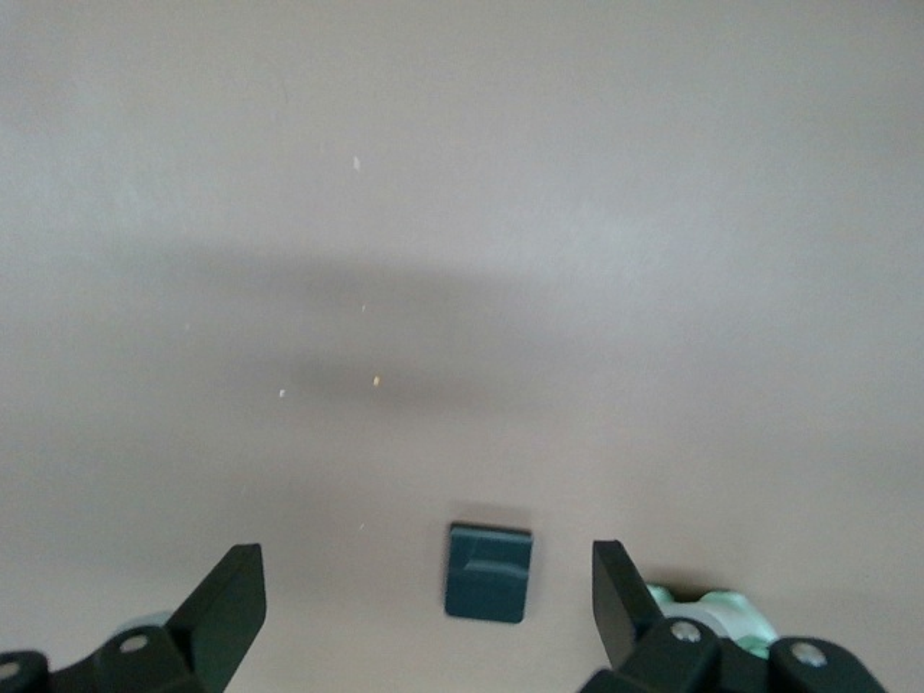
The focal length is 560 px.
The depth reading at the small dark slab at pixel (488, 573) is 48.8 cm.
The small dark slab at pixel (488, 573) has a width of 7.2 cm.
